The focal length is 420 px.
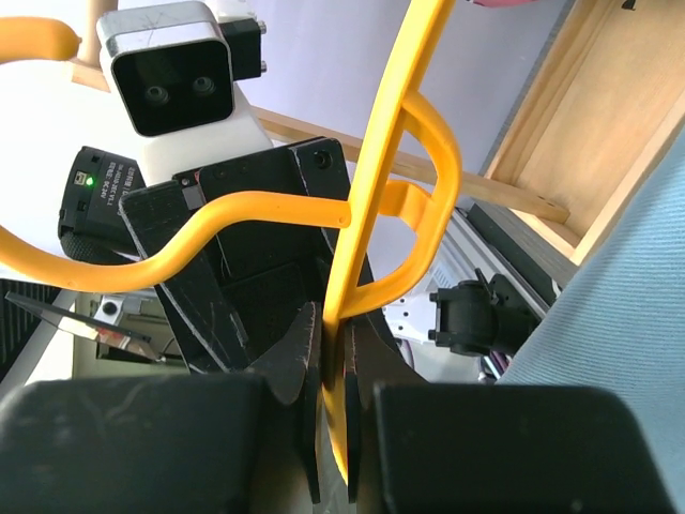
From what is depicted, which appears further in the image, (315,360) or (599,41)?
(599,41)

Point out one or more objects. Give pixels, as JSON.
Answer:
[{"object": "hanger", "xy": [391, 139]}]

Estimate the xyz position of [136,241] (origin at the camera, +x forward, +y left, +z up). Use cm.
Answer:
(15.6, 7.8, 0.6)

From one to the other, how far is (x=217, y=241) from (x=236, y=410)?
0.459 ft

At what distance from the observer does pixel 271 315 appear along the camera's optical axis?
18.4 cm

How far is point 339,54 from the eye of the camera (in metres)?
0.631

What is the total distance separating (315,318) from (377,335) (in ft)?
0.072

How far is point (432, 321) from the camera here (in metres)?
0.518

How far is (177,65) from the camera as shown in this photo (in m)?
0.150

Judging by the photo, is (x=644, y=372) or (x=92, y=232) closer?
(x=644, y=372)

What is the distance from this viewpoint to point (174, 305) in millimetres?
152

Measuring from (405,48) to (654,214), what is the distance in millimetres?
81

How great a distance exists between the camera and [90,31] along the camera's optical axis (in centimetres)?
35.0

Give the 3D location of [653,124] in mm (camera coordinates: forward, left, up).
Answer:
(452, -337, 144)

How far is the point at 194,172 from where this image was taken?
171 mm

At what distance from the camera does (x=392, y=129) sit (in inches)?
3.55

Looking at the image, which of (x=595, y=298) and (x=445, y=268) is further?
(x=445, y=268)

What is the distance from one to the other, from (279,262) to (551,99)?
1.823ft
